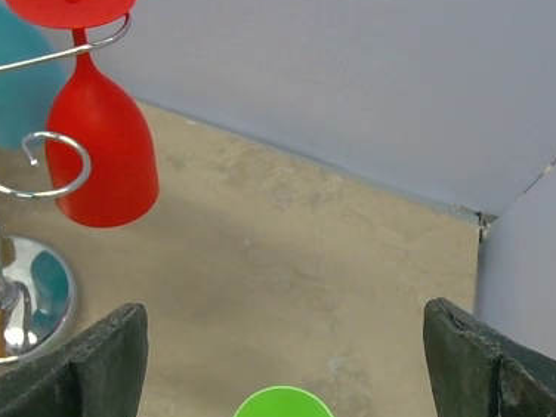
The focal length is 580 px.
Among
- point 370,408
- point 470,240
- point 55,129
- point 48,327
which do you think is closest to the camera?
point 55,129

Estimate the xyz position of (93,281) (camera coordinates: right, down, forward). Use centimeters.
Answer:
(-19.5, 7.8, 61.5)

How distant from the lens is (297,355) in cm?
61.9

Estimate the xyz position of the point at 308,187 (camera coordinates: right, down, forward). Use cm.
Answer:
(3.9, -2.7, 74.9)

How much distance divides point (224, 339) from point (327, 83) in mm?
322

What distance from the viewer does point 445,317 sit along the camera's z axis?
128 millimetres

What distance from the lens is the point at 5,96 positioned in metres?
0.434

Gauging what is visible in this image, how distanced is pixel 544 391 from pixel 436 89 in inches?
24.63

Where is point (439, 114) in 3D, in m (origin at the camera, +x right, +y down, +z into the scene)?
(0.193, -0.111, 0.695)

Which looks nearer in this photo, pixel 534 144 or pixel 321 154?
pixel 534 144

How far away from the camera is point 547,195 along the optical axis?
69.3 centimetres

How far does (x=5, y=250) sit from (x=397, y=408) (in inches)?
17.47

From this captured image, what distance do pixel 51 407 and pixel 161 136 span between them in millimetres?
674

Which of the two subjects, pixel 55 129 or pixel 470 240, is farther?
pixel 470 240

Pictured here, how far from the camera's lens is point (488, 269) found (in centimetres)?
76.9

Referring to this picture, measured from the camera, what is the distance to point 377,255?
0.715 meters

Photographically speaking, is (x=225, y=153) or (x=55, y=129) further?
(x=225, y=153)

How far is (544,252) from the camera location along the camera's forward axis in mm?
653

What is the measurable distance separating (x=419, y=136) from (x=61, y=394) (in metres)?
0.683

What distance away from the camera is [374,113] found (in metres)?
0.717

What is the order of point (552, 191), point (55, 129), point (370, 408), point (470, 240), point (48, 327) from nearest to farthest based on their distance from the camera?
point (55, 129)
point (48, 327)
point (370, 408)
point (552, 191)
point (470, 240)

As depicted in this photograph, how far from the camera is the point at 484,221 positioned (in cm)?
80.7

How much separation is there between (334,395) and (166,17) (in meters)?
0.464
